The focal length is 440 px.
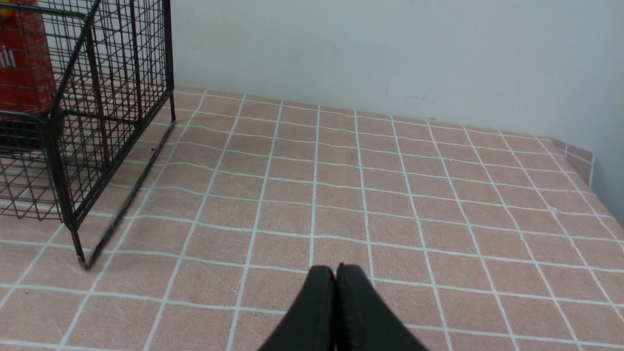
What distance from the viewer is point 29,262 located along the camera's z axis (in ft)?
1.006

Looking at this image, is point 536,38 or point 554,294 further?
point 536,38

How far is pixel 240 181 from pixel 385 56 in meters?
0.262

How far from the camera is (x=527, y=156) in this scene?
553mm

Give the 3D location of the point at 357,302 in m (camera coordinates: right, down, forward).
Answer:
(0.008, 0.025, 0.092)

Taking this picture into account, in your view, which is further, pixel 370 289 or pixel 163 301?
pixel 163 301

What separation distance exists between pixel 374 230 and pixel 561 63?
1.179 ft

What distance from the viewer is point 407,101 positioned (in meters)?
0.592

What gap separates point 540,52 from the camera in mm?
550

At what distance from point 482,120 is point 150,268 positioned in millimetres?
469

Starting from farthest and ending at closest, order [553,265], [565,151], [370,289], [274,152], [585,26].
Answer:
1. [565,151]
2. [585,26]
3. [274,152]
4. [553,265]
5. [370,289]

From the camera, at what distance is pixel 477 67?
56.2 centimetres

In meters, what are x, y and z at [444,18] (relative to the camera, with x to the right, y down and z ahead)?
(0.148, -0.198, 0.531)

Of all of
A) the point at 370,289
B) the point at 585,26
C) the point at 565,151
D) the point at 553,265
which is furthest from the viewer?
the point at 565,151

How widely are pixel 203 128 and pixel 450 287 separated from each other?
0.313 m

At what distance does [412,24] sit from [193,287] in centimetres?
40.2

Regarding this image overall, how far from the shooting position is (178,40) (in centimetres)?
55.8

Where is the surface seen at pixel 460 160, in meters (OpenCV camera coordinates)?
(0.164, -0.028, 0.521)

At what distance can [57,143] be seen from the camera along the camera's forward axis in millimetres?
253

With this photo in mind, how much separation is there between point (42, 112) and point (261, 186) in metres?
0.185

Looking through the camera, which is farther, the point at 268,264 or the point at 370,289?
the point at 268,264

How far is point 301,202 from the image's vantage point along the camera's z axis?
40.9cm

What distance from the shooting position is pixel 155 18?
16.84 inches
